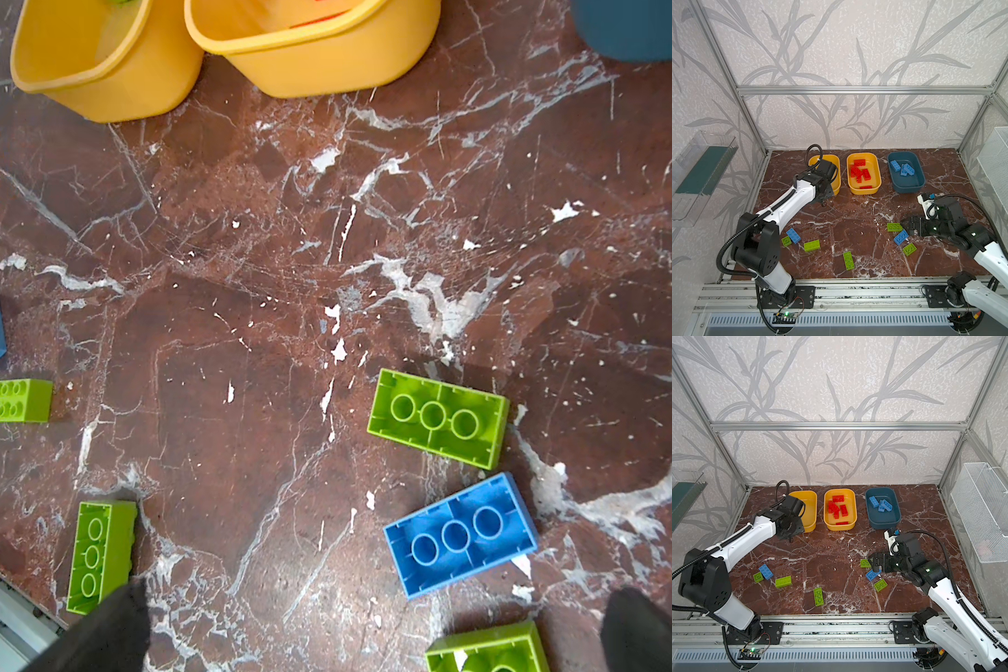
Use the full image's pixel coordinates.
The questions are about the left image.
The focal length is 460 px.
What forward advance puts the fingertips level with the loose blue brick seen at 462,534 (millimeters)? Roughly is fine. Say it as you would aloud.
Answer:
Ninety-four millimetres
What's the remaining forward stroke to the long green brick seen at 437,415 (millimeters)? Roughly is fine. Say it as you would aloud.
Answer:
One hundred thirty millimetres
Which side would I find the long green brick seen at 437,415 on relative to my fingers, left or right?
Answer:
Right
